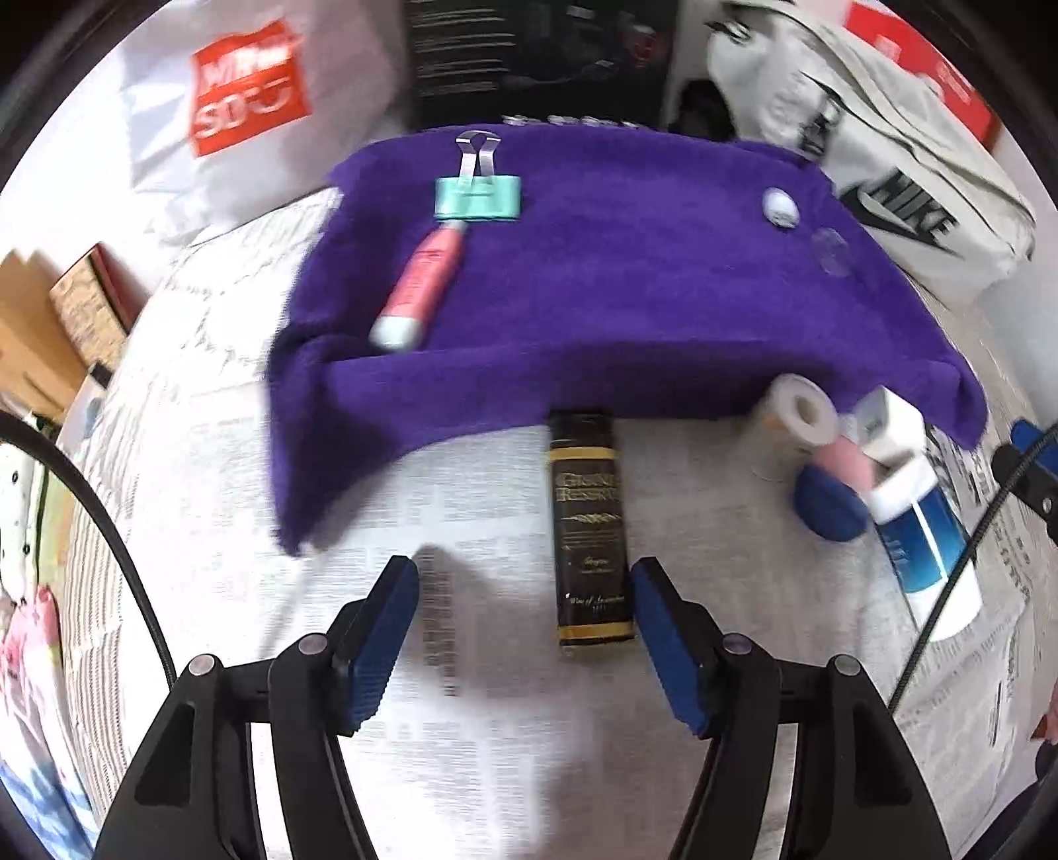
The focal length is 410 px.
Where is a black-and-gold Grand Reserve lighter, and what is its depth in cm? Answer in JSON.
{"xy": [586, 481], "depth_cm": 12.5}
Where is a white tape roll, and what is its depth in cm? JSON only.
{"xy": [795, 419], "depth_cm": 11.1}
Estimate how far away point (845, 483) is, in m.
0.114
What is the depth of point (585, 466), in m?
0.127
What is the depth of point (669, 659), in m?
0.079
